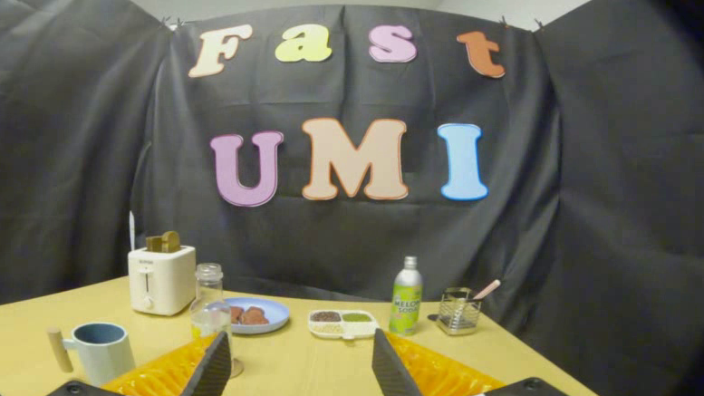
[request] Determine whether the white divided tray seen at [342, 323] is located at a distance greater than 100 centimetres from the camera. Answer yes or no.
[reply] No.
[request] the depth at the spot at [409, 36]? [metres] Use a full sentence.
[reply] Seen from the camera, the spot at [409, 36] lies at a depth of 1.083 metres.
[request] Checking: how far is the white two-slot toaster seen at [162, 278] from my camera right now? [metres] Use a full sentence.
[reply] The camera is separated from the white two-slot toaster seen at [162, 278] by 0.540 metres.
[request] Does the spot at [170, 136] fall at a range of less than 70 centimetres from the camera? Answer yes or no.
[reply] No.
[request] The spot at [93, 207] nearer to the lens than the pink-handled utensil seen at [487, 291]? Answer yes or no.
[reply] No.
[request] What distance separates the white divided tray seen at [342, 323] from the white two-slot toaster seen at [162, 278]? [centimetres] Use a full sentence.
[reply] In the real scene, the white divided tray seen at [342, 323] and the white two-slot toaster seen at [162, 278] are separated by 42.5 centimetres, point to point.
